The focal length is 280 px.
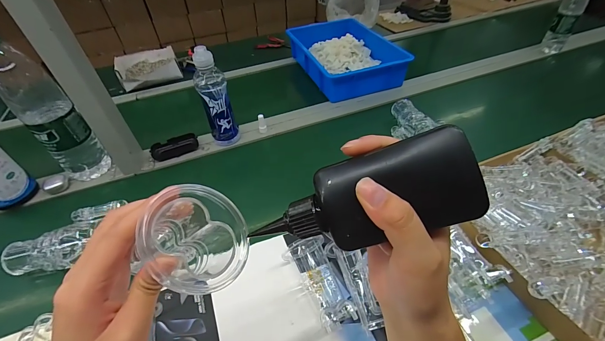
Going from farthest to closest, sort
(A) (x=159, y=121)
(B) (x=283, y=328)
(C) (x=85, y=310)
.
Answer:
(A) (x=159, y=121), (B) (x=283, y=328), (C) (x=85, y=310)

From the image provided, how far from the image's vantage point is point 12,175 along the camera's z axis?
580 millimetres

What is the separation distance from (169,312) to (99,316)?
1.001 ft

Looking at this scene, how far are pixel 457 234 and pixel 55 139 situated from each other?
764 millimetres

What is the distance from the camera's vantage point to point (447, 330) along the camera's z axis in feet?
0.639

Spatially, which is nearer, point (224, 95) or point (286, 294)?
point (286, 294)

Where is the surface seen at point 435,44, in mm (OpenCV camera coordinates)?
(649, -613, 1388)

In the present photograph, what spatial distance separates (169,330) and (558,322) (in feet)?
1.724

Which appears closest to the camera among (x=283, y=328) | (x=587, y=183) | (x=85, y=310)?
(x=85, y=310)

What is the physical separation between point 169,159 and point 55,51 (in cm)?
29.7

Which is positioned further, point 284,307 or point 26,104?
point 26,104

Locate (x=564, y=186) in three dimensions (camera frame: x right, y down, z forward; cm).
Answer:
(45.8, 2.8, 49.7)

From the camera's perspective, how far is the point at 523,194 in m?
0.514

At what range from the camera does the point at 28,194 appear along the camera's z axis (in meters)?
0.618

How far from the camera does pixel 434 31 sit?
1.303m

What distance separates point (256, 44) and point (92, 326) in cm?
119.6

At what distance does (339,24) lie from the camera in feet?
3.439

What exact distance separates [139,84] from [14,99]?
1.518ft

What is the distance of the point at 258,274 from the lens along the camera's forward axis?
1.499 feet

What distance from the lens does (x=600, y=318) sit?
38.3 cm

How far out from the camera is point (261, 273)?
45.8 centimetres

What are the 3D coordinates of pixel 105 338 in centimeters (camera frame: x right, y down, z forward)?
(-11.6, 9.8, 16.7)

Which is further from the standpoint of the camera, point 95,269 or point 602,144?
point 602,144
